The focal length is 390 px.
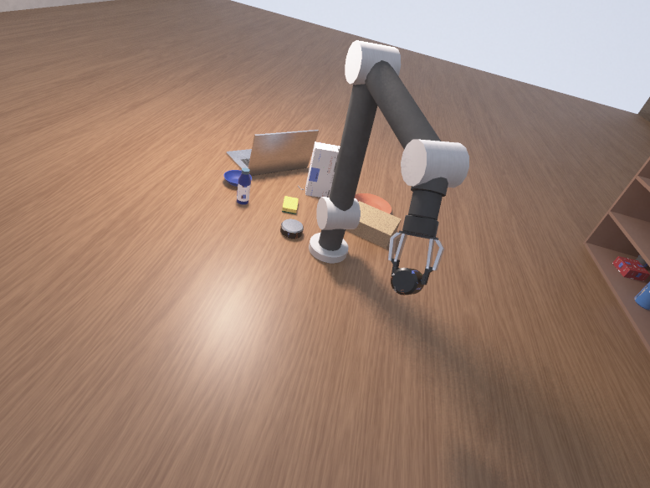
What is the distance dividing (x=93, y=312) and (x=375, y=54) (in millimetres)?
997

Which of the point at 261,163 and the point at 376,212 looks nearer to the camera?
the point at 376,212

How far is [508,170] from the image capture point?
247.4 centimetres

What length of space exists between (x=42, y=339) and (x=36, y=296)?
0.486ft

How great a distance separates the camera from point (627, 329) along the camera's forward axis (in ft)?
4.74

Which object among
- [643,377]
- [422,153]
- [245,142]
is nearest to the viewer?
[422,153]

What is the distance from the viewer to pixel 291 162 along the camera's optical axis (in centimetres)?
182.2

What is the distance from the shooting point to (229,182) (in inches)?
63.20

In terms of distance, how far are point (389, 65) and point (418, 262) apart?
73.9 centimetres

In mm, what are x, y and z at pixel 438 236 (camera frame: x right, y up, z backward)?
(488, 32, -1675)

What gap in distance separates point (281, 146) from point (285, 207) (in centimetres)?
32.3

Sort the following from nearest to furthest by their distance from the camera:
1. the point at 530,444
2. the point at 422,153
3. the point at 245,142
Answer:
the point at 422,153, the point at 530,444, the point at 245,142

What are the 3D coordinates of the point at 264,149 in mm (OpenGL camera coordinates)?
(-257, 404, -1669)

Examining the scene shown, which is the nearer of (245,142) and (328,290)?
(328,290)

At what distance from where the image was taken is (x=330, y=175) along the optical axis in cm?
165.5

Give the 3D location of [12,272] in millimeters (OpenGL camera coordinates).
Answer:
(-845, -77, -1067)

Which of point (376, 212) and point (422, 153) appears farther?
point (376, 212)

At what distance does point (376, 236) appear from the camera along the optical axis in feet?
4.96

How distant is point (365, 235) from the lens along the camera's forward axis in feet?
5.03

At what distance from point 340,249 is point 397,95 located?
23.20 inches

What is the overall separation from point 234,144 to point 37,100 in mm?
945

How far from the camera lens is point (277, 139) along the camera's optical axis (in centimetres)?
166.8

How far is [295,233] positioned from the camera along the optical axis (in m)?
1.43
